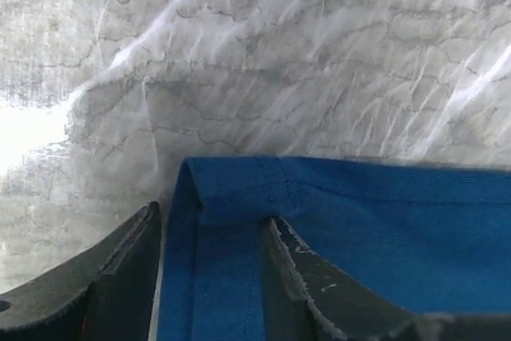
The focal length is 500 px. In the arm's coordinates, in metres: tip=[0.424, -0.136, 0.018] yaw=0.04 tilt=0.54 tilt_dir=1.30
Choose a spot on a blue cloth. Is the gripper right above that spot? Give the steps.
Blue cloth: at (438, 239)
Where the gripper would land: (207, 214)
Offset right in the image ~ 0.080 m
Offset up in the image ~ -0.017 m
Image right, in the arm's axes = (cos(yaw), sin(yaw)) = (cos(0.04), sin(0.04)) = (0.999, 0.040)
Image up, in the arm's axes = (-sin(yaw), cos(yaw)) = (-0.040, 0.999)
Move = offset right * image right + offset up * image up = 0.080 * (0.999, 0.040) + (-0.017) * (-0.040, 0.999) = (0.081, -0.014) m
New position = tip + move = (0.424, -0.136) + (0.081, -0.014) = (0.505, -0.150) m
Length of the move = sqrt(0.081**2 + (-0.014)**2) = 0.082 m
Lined up (within 0.02 m)? 0.082 >= 0.02, so no
